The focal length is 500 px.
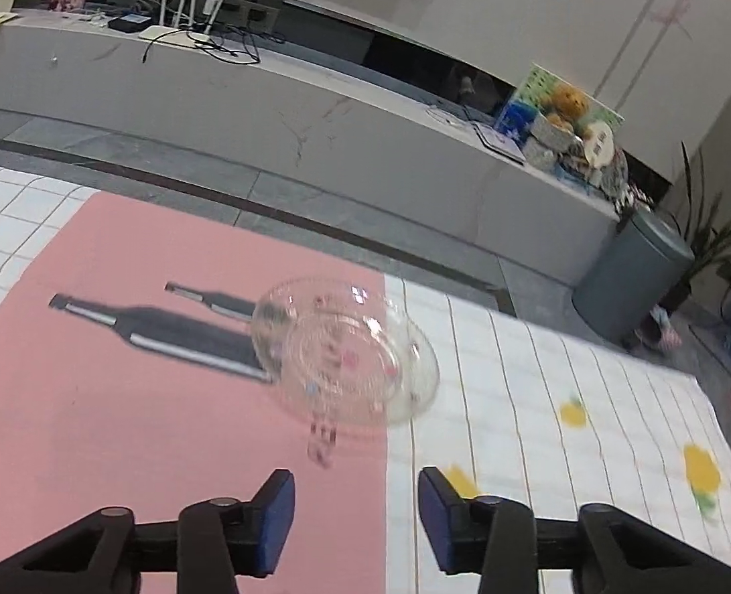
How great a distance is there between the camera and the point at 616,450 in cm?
42.3

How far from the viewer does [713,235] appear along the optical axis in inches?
63.40

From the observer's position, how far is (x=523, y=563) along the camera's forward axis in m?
0.072

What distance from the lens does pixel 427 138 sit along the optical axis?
137.5 cm

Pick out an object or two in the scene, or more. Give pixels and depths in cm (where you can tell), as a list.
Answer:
- grey bin (637, 275): 137.0 cm
- clear glass plate (349, 359)
- long grey counter (292, 114): 133.6 cm

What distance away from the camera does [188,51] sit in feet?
3.962

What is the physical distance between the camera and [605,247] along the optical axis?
5.119ft

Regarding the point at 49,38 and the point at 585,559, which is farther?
the point at 49,38

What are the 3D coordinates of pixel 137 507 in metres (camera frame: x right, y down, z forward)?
(-0.123, 0.110, 0.231)

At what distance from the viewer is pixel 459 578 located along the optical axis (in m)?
0.270

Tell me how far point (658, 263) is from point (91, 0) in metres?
2.008

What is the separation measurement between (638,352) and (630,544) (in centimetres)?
169.2

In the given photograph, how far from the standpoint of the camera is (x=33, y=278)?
0.318m

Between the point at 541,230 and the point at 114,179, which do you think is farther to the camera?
the point at 541,230

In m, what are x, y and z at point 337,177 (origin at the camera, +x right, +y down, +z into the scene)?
(-0.082, -0.354, 1.452)

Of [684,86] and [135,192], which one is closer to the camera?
[135,192]

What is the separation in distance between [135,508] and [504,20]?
5.287 ft

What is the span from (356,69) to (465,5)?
16.09 inches
